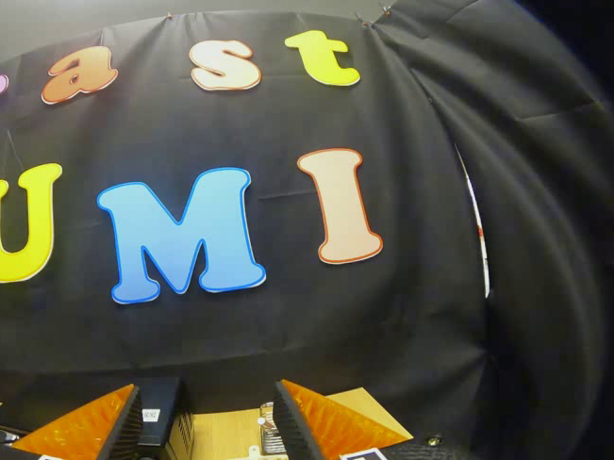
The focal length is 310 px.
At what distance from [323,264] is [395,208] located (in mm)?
266

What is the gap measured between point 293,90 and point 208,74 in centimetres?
22.6

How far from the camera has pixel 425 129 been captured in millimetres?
839

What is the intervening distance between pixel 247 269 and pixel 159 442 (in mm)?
436

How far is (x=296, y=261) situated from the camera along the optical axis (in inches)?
26.88

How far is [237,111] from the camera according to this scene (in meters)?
0.684

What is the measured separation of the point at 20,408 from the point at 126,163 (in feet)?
2.061

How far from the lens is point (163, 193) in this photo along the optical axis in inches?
23.69

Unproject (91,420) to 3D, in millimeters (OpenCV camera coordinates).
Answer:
(-78, 87, 74)

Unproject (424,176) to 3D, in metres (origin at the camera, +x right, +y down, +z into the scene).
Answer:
(0.350, -0.174, 0.818)

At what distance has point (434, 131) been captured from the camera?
84.7 centimetres

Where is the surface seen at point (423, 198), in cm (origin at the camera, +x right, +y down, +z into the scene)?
(33.7, -10.4, 80.9)

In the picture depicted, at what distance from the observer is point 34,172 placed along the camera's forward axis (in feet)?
1.638

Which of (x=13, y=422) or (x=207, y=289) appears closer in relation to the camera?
(x=13, y=422)

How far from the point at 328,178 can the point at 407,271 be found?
1.105 feet

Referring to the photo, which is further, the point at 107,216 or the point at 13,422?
the point at 107,216

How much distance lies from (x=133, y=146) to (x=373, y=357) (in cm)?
84.6

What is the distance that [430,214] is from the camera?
0.810m

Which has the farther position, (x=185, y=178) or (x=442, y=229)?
(x=442, y=229)

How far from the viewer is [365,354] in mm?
725

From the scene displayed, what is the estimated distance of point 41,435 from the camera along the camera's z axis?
0.050m
